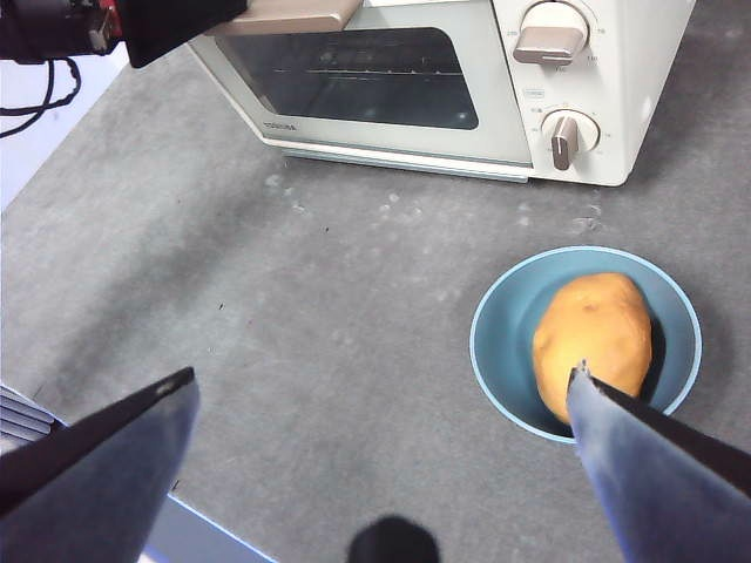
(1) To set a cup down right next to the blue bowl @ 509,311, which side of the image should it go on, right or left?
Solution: right
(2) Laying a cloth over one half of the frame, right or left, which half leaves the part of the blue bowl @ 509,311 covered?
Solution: right
